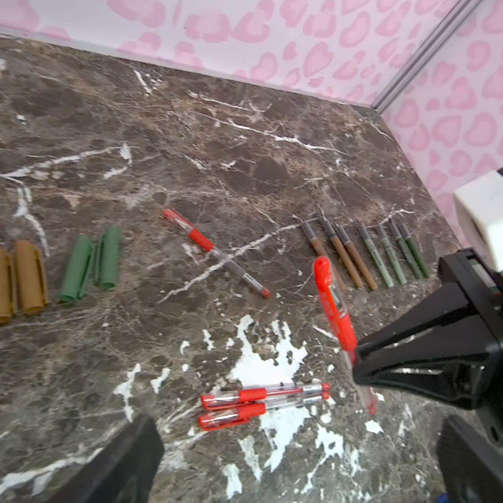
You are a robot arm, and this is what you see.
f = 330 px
Depth-wise, along the approach, the tan pen @ (342, 230) lies in front of the fingers by 41.8 cm.
With respect to the fingers, the tan pen @ (342, 230) is located on the right.
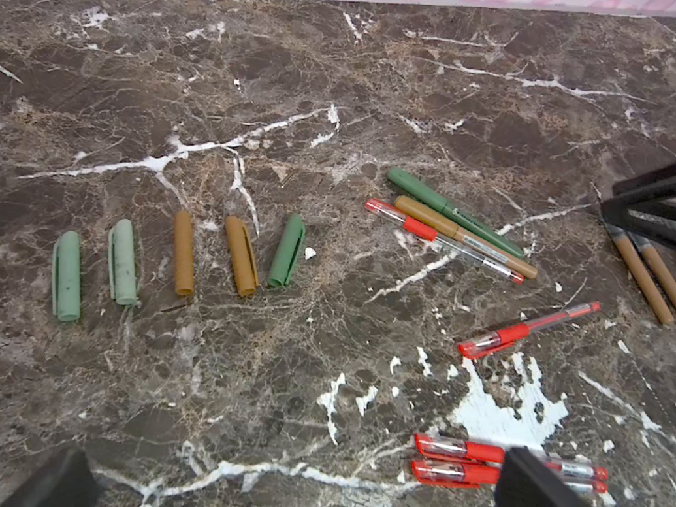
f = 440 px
Depth-wise, along the approach, the red pen @ (499, 340) lies in front of the fingers by 20.7 cm.
With respect to the fingers, the red pen @ (499, 340) is located on the right.
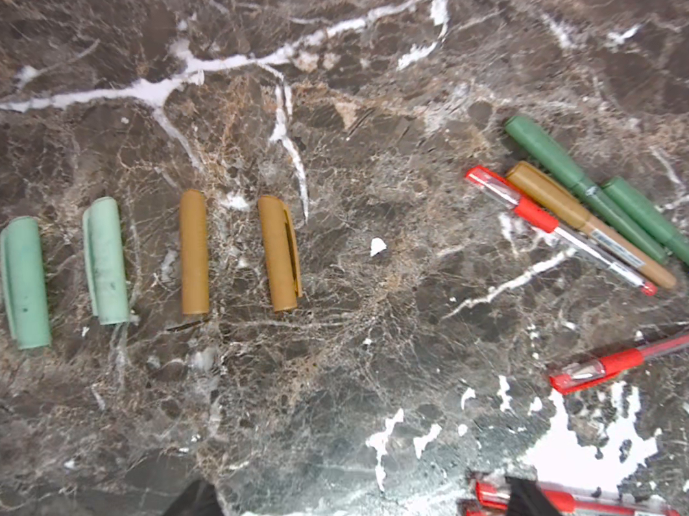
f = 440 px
Depth-wise, along the approach, the red pen @ (589, 373) lies in front of the fingers by 15.1 cm.
With respect to the fingers, the tan pen @ (524, 176) is located on the right.
